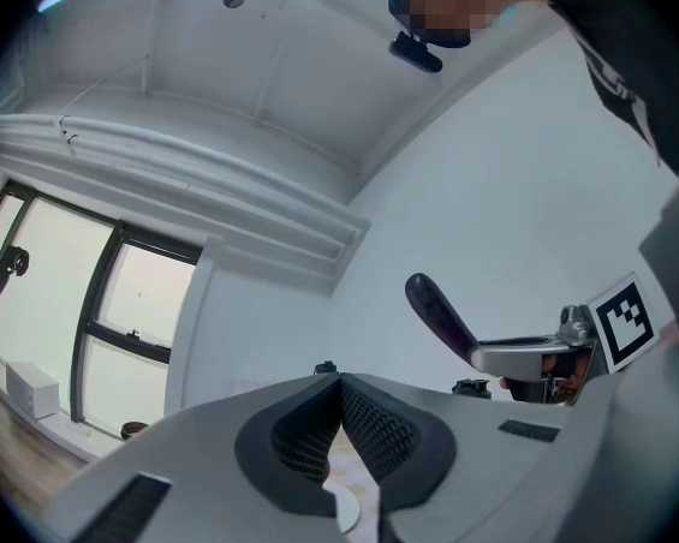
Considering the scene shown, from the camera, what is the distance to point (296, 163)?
5.586 ft

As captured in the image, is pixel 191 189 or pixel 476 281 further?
pixel 191 189

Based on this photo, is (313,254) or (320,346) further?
(313,254)

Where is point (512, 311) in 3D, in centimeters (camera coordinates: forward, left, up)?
(40.8, -51.8, -11.7)

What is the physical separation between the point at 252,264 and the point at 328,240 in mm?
663

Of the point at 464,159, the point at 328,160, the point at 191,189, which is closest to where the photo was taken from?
the point at 464,159

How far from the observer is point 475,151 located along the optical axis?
64.3cm

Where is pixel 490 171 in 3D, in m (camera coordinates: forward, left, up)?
(0.563, -0.622, 0.425)

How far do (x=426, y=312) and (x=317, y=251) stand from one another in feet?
4.88

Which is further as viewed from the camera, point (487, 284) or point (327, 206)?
point (327, 206)

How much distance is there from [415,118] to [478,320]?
1894mm

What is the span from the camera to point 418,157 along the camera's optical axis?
1008mm

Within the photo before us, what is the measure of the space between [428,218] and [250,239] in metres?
1.26

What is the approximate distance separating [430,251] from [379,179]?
92.1cm

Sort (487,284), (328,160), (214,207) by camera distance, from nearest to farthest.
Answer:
(487,284) < (214,207) < (328,160)

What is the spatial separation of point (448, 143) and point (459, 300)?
876mm

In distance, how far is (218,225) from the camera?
49.17 inches

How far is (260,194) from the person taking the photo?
1.11 metres

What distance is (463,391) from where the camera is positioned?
313 millimetres

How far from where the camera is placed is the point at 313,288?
1501 millimetres

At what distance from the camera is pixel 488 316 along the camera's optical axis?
47.1 cm

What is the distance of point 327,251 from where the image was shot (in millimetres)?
1680

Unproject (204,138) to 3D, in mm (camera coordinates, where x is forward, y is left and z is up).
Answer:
(1235, 1230, 1217)
